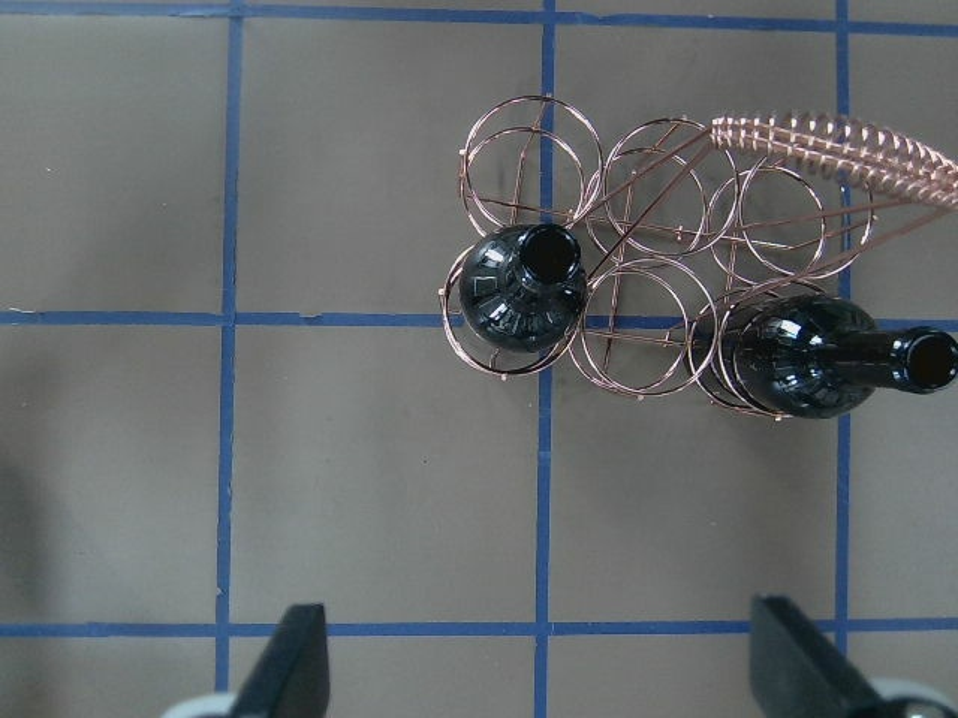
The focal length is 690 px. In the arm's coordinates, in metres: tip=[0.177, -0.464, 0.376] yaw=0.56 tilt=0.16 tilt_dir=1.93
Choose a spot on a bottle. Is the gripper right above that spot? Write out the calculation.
Bottle: at (524, 275)
Spot straight below the gripper: (485, 464)
Offset right in the image ~ 0.010 m
Offset up in the image ~ 0.100 m
Image right, in the arm's axes = (cos(yaw), sin(yaw)) = (cos(0.56), sin(0.56)) = (0.847, 0.531)
Image up, in the arm's axes = (-sin(yaw), cos(yaw)) = (-0.531, 0.847)
Move = offset right * image right + offset up * image up = 0.010 * (0.847, 0.531) + 0.100 * (-0.531, 0.847) = (-0.045, 0.090) m
New position = tip + move = (0.177, -0.464) + (-0.045, 0.090) = (0.132, -0.374) m
Length of the move = sqrt((-0.045)**2 + 0.090**2) = 0.101 m
Lined up (within 0.02 m)? 0.101 >= 0.02, so no
